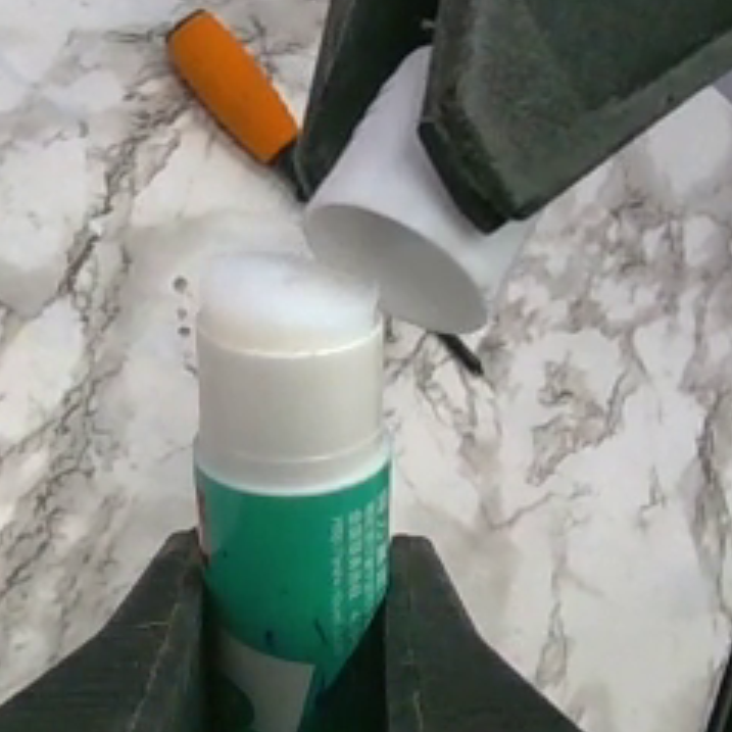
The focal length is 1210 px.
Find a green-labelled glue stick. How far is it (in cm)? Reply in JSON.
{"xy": [295, 457], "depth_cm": 10.8}
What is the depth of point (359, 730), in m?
0.087
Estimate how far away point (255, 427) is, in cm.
10.7
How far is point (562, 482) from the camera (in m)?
0.506
